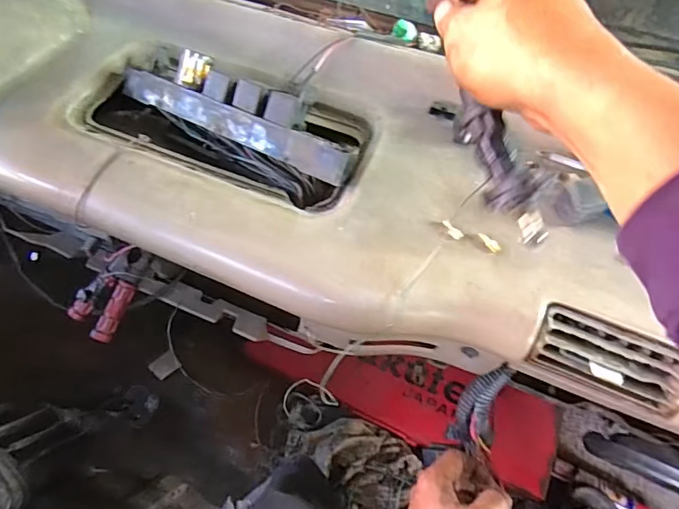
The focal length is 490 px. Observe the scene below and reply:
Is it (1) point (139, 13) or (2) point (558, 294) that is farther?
(1) point (139, 13)

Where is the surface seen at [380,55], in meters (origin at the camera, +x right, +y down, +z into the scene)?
(0.040, -0.199, 0.480)

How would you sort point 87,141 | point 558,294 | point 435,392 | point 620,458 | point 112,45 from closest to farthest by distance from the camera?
point 558,294
point 87,141
point 112,45
point 620,458
point 435,392

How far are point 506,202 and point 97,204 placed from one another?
0.33 m

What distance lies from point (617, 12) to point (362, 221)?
1.86 m

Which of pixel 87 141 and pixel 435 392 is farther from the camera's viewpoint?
pixel 435 392

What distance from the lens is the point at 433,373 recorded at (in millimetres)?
822

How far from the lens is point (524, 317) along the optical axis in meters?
0.38

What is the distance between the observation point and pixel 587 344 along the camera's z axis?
0.38 metres

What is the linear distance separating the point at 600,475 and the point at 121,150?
87.7 cm

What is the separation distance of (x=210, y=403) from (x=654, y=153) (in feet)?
2.66

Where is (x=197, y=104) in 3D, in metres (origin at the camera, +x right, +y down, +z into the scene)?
(-0.140, -0.148, 0.466)

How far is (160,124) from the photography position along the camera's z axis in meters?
0.54

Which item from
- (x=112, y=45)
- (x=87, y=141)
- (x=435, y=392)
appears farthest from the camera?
(x=435, y=392)

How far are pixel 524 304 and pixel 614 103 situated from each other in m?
0.20

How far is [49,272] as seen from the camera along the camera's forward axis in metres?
1.08

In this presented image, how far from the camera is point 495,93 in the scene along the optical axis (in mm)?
265

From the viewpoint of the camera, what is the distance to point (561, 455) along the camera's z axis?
0.87 metres

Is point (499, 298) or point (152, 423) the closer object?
point (499, 298)

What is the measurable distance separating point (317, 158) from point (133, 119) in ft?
0.82

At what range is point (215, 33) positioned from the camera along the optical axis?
516 mm

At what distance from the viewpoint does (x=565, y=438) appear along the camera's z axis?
2.870 feet

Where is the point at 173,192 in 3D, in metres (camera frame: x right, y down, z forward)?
(-0.145, -0.055, 0.414)
